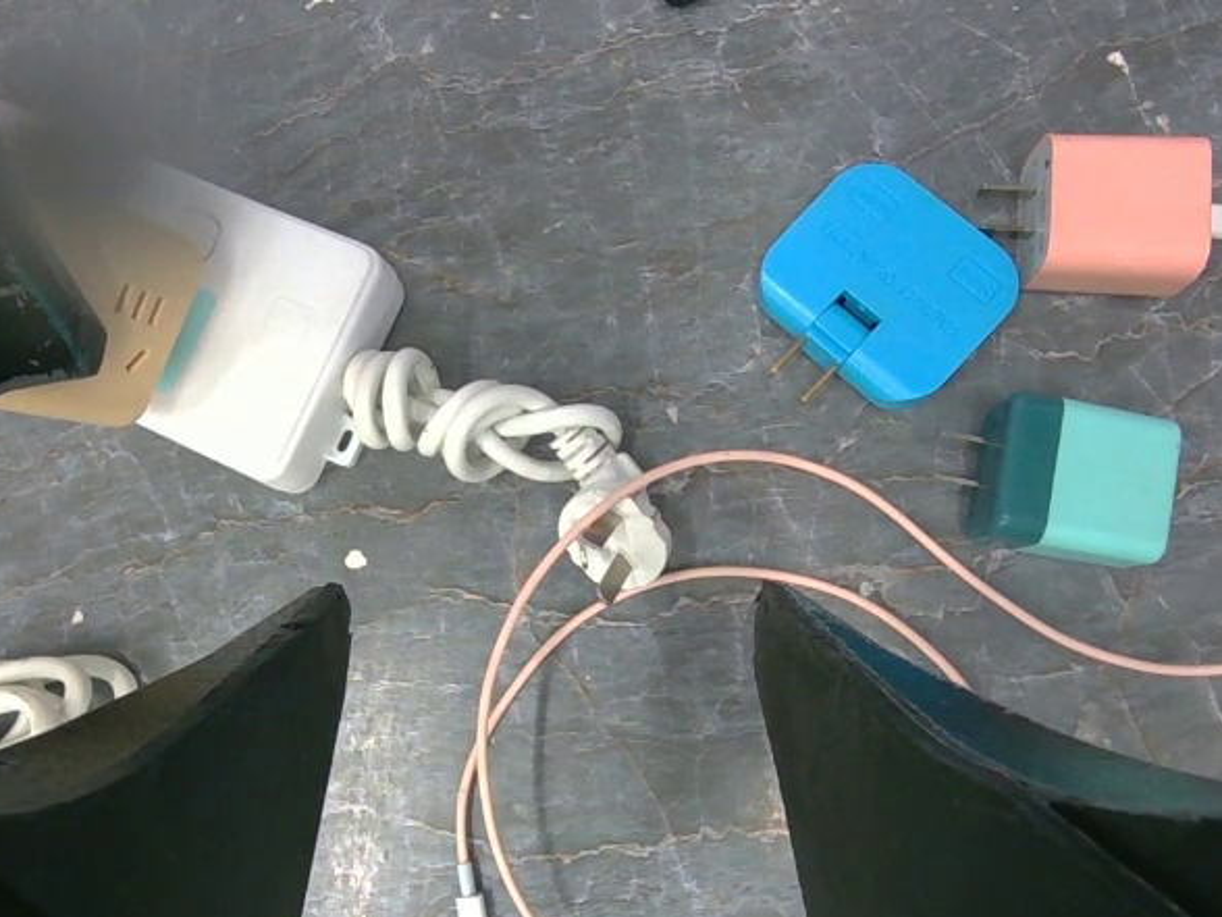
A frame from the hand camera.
### If this photo were printed on thin paper, held up to a light and viewed from the back, on which side would the blue adapter be: left or right?
left

### If the camera were level and pointing due north, would the blue adapter be toward the west or east?
east

